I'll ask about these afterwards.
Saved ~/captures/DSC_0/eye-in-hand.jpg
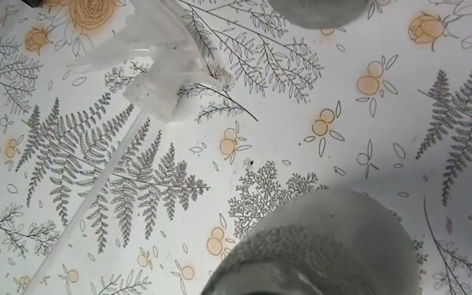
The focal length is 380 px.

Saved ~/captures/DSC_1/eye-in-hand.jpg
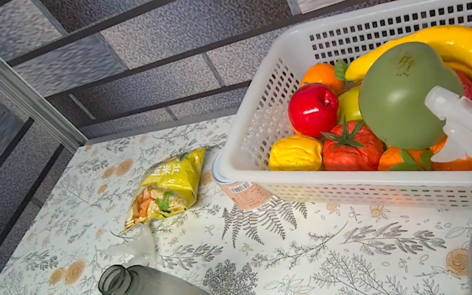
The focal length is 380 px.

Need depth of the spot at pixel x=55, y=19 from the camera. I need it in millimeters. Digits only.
717

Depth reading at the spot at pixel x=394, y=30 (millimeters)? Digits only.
494

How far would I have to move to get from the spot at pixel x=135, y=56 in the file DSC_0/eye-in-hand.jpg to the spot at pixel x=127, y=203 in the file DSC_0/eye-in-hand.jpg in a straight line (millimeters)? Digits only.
93

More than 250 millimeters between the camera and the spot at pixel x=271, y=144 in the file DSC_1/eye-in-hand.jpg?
Yes.

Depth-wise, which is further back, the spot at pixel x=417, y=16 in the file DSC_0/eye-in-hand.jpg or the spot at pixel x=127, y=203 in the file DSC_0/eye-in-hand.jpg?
spot at pixel x=127, y=203 in the file DSC_0/eye-in-hand.jpg

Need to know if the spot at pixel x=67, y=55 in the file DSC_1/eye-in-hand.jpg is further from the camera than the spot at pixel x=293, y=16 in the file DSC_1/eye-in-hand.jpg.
Yes.

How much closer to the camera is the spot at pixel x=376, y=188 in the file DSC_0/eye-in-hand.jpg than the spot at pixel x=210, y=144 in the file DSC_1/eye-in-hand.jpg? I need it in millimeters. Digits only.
467

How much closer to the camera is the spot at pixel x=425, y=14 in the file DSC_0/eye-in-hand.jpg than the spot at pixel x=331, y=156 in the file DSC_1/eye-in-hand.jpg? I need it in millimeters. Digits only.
211

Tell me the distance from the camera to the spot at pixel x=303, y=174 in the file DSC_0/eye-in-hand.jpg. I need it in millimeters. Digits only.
225

